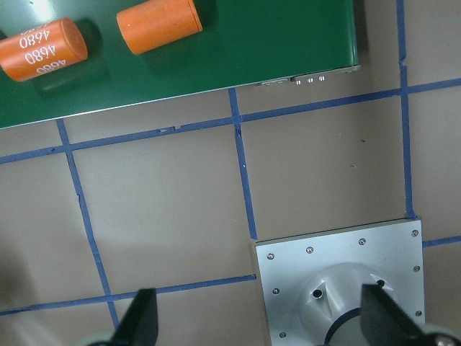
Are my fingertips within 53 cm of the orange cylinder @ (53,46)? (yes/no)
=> yes
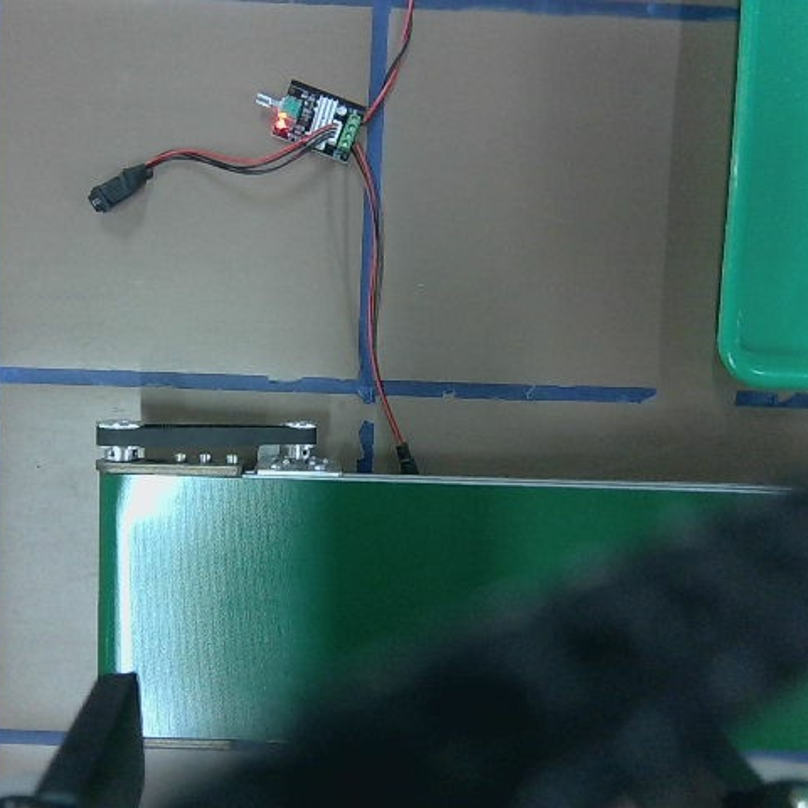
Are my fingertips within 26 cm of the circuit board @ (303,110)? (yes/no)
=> no
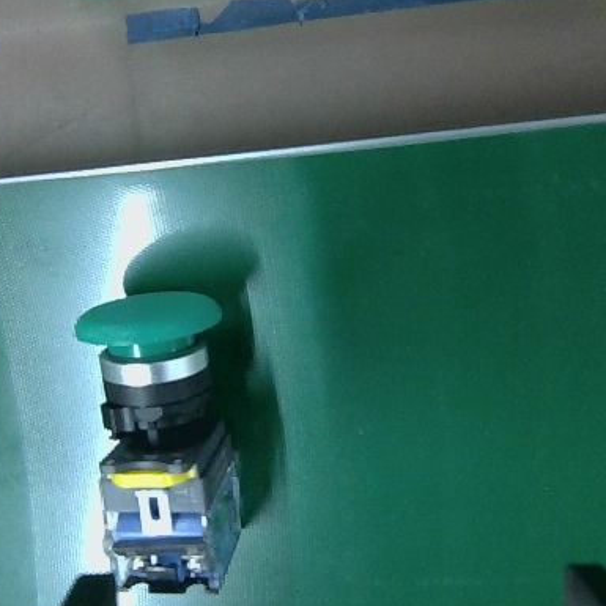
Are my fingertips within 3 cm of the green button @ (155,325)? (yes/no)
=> no
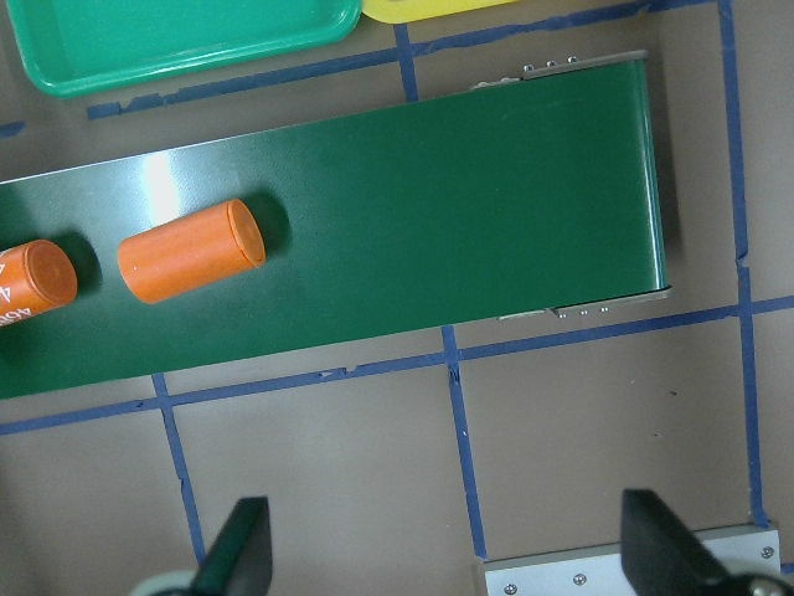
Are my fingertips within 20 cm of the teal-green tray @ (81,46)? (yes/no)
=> no
